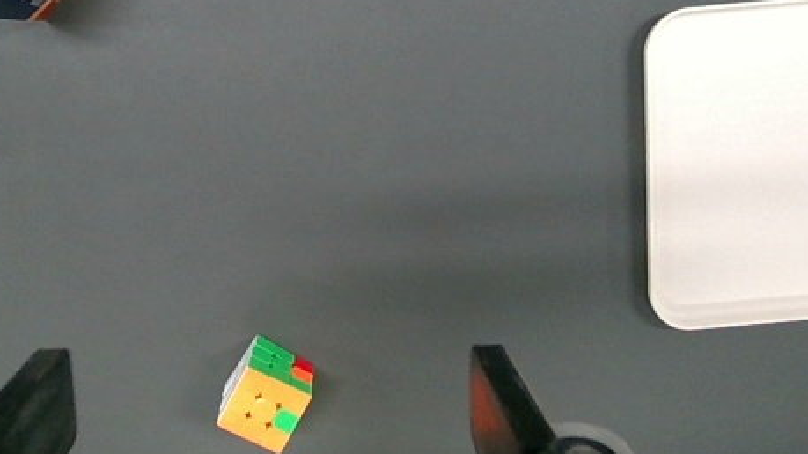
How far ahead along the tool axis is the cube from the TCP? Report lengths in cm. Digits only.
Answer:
33.0
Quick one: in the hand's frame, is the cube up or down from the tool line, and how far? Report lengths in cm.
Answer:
20.8 down
